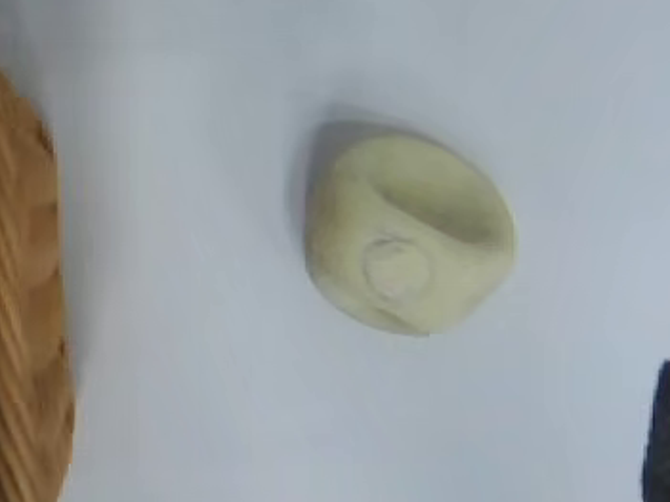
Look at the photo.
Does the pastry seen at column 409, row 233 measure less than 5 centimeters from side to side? no
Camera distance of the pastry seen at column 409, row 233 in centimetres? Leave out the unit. 26.9
